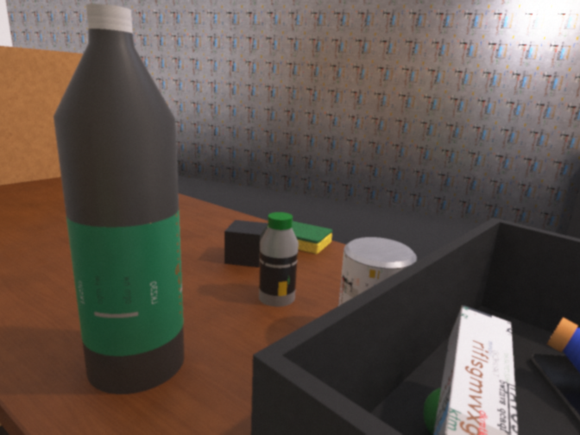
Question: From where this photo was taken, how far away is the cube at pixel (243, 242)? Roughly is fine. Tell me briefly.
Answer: Relative to the camera, the cube at pixel (243, 242) sits at a depth of 61cm.

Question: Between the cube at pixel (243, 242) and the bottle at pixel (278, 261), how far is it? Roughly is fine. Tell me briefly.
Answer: The bottle at pixel (278, 261) and the cube at pixel (243, 242) are 13cm apart.

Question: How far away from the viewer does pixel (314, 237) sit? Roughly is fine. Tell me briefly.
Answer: The estimated depth of pixel (314, 237) from the camera is 68cm.

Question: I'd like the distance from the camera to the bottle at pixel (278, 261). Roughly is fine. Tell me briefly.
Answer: The bottle at pixel (278, 261) has a depth from the camera of 49cm.

